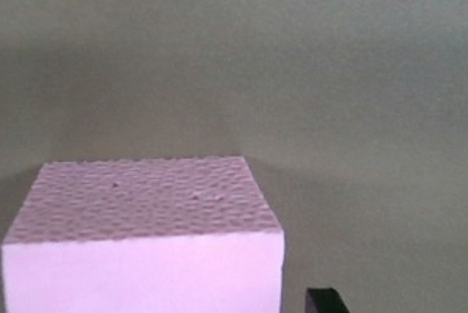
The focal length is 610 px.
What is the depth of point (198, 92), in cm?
18.0
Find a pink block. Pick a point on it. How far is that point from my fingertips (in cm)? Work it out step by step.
Where the fingertips would meet: pixel (126, 301), depth: about 16.4 cm
Pink block: pixel (143, 265), depth: about 12.3 cm
Forward = object depth - fingertip depth = 12.3 - 16.4 = -4.1 cm
Right of the fingertips: about 0.6 cm
Down from the fingertips: about -2.2 cm
Total distance = sqrt(forward^2 + right^2 + down^2) = sqrt((-4.1)^2 + 0.6^2 + (-2.2)^2) = 4.7 cm
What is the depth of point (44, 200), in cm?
14.9
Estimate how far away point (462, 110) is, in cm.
18.4
